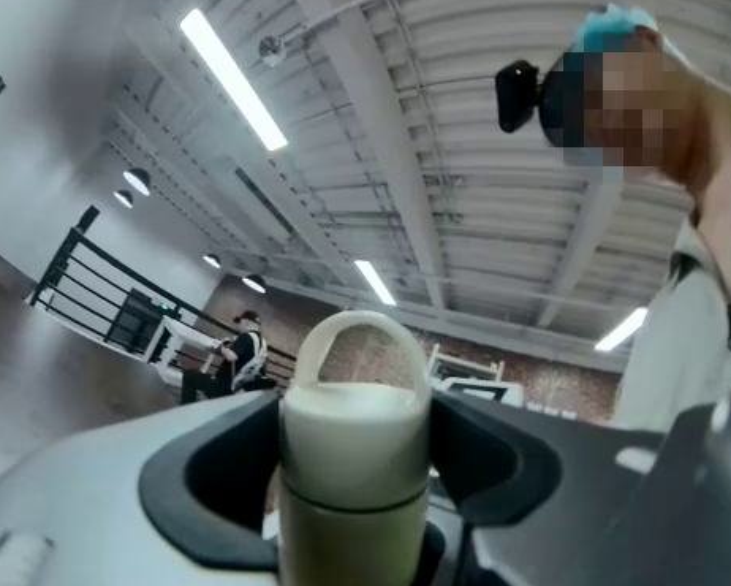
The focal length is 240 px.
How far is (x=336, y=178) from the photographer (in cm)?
245.8

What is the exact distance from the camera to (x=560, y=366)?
116.91 inches

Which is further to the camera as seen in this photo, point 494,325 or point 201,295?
point 201,295

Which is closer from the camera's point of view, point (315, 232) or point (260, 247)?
point (315, 232)

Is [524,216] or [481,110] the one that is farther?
[524,216]

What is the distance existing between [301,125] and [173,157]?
2603mm

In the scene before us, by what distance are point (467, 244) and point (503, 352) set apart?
196.7cm

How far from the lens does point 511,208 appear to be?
6.345ft

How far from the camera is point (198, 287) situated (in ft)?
16.05

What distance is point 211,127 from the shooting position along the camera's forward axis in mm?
1878

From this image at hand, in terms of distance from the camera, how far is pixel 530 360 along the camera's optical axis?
321.4 centimetres

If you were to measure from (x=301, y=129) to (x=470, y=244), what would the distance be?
7.231 feet

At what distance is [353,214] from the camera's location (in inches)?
116.25

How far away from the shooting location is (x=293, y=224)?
3.14 m

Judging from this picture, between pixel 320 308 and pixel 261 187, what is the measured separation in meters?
2.85

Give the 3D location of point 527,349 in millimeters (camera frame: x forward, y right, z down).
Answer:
(3279, 2489, 888)

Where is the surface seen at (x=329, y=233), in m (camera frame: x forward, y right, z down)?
(3.632, -0.557, -0.935)
